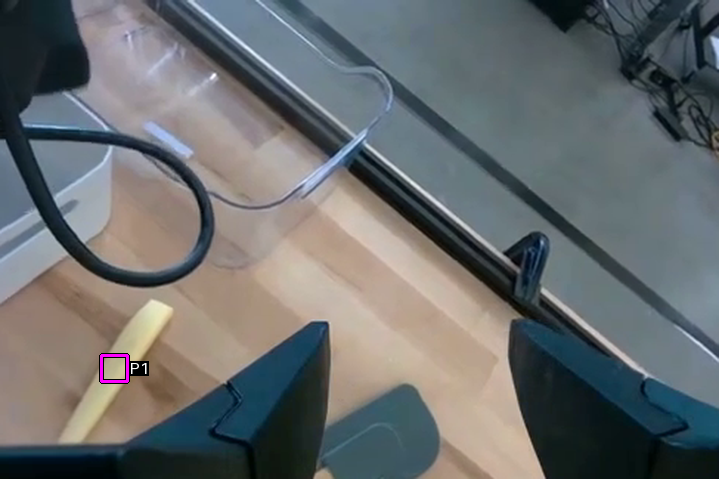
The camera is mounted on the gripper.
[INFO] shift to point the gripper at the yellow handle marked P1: 0.18 m left / 0.11 m down
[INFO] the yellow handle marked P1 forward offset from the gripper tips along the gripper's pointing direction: 0.16 m
